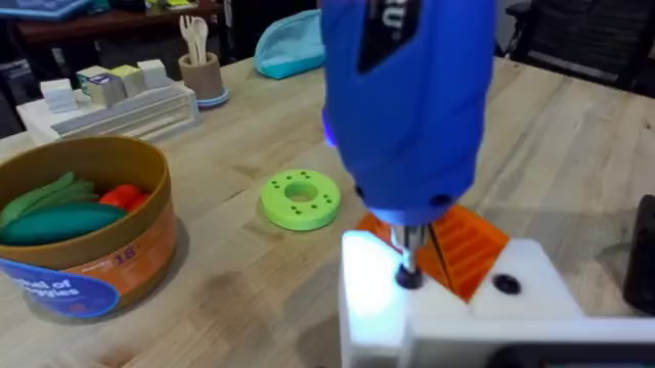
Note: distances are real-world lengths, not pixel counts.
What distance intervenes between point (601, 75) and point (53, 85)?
1.86 m

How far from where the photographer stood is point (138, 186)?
1.173 feet

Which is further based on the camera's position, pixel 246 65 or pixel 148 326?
pixel 246 65

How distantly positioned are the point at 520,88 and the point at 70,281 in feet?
2.54

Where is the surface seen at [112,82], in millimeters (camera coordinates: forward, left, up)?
(469, 268, 133)

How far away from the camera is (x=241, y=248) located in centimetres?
37.1

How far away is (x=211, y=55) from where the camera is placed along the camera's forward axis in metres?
0.59

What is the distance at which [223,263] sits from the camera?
355 millimetres

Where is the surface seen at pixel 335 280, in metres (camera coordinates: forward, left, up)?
(0.347, -0.010, -0.087)

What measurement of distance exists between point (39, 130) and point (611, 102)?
915 millimetres

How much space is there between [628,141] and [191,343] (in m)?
0.68

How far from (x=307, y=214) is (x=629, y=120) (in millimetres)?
619

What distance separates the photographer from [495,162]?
1.702 feet

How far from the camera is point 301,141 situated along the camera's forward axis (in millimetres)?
533

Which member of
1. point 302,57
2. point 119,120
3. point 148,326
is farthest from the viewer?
point 302,57

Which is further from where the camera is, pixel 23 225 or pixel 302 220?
pixel 302 220

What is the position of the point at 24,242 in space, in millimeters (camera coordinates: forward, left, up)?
(252, 203, -37)

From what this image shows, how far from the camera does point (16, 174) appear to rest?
30.5 cm

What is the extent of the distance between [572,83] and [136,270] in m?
0.85

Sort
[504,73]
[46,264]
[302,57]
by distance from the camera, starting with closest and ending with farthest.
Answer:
[46,264], [302,57], [504,73]

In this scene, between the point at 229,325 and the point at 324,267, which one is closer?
the point at 229,325

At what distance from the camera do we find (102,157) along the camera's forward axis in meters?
0.34

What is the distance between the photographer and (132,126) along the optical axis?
19.53 inches
